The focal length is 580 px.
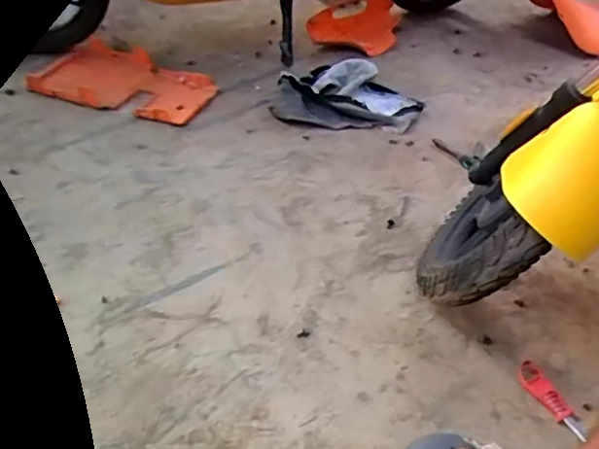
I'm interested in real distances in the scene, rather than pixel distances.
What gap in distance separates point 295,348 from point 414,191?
48.0 cm

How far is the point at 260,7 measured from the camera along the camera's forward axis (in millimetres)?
1743

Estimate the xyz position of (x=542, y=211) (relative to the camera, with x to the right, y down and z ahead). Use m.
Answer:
(0.283, -0.015, 0.676)

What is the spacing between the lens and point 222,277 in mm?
991

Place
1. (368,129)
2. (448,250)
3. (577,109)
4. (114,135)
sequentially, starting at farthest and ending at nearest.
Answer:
(368,129) > (114,135) > (448,250) > (577,109)

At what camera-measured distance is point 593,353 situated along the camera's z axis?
0.947 meters

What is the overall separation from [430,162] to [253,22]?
0.846 meters

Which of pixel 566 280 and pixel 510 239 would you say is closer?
pixel 510 239

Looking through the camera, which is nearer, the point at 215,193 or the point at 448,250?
the point at 448,250

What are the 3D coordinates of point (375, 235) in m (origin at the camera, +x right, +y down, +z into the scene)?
(0.144, 0.021, 1.100)

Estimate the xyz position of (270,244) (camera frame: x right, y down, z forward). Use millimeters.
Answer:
(-53, 37, 1065)

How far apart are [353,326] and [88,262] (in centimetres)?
46.5

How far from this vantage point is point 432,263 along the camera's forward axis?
907 millimetres

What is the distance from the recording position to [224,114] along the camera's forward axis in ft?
4.494

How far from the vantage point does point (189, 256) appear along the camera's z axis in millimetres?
1018

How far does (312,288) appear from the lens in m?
0.996

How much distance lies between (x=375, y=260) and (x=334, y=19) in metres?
0.903

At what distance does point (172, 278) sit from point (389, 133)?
660 millimetres

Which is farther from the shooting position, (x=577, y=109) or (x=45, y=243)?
(x=45, y=243)

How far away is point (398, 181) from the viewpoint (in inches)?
48.60

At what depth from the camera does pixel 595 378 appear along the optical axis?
0.895 meters

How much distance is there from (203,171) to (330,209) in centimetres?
27.8

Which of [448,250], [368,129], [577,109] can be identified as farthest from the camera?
[368,129]
